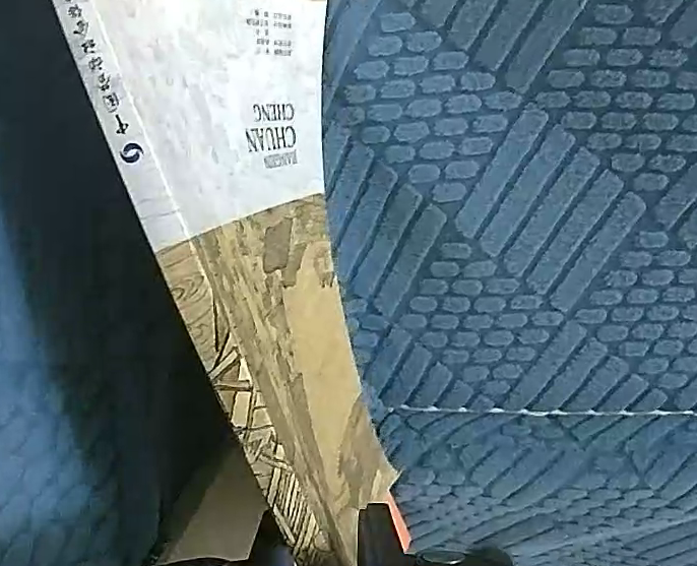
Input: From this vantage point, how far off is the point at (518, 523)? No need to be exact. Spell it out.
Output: Fifteen inches
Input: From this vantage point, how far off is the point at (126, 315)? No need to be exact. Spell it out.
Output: Eight inches
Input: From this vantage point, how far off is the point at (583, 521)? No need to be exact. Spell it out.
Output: Fifteen inches
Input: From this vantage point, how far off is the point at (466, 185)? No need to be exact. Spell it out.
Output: Thirteen inches
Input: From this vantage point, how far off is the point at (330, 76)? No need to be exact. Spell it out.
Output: Twelve inches
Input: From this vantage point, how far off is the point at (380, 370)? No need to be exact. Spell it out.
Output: Fifteen inches
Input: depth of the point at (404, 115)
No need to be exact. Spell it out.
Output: Twelve inches
